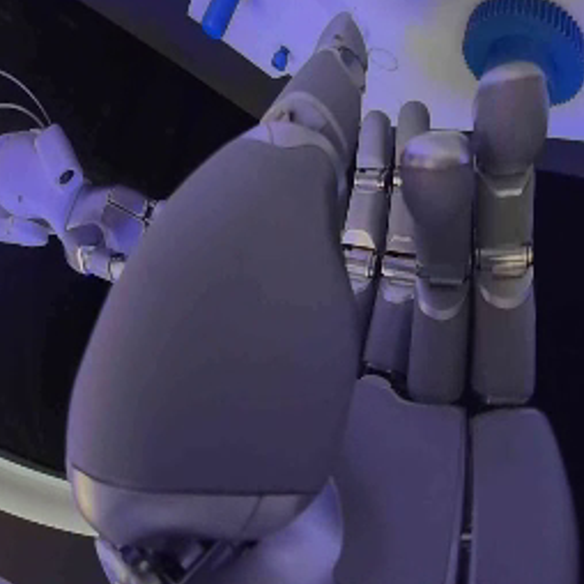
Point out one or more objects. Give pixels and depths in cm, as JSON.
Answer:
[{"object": "blue gear", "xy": [523, 42], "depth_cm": 8.9}]

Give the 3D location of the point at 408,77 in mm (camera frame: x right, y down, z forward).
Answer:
(85, -120, 191)

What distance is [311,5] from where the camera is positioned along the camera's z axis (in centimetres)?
14.5

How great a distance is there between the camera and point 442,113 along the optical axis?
21.5 cm

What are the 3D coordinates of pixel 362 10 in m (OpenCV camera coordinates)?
(0.041, -0.127, 0.144)

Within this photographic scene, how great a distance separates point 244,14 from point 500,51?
17.1 centimetres

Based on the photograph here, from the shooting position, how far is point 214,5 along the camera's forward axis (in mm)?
134

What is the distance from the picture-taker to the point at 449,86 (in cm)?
17.4

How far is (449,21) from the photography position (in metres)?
0.12

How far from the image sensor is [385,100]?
24.8 centimetres

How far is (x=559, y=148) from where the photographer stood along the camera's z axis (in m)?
0.16

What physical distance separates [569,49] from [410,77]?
12.5 centimetres

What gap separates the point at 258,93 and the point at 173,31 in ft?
0.46

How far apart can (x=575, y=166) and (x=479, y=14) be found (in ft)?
0.50

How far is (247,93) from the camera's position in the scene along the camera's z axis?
1.405 feet
